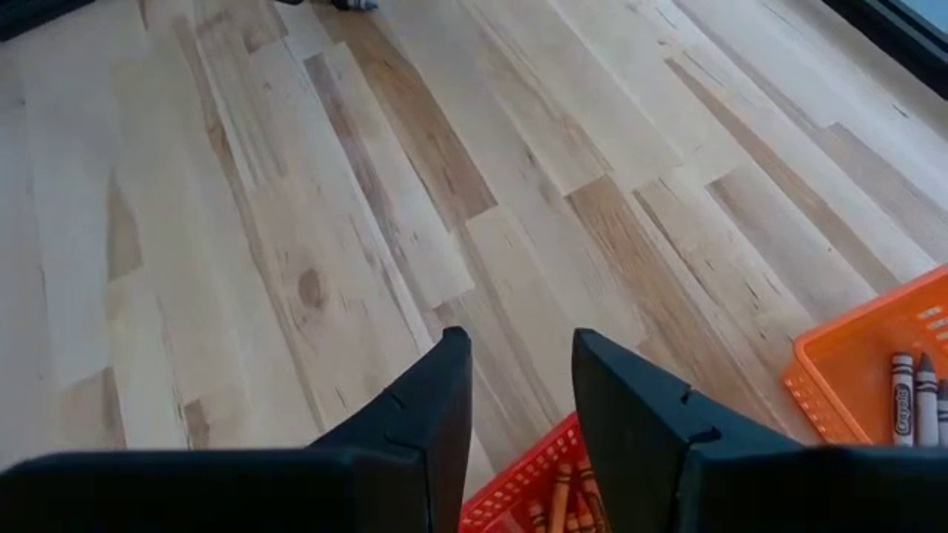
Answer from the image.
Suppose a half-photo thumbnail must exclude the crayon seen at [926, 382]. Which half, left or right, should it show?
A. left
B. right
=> A
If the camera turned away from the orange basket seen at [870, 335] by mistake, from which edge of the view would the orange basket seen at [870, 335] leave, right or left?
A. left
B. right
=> B
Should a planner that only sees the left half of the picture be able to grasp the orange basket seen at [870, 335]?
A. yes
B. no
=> B
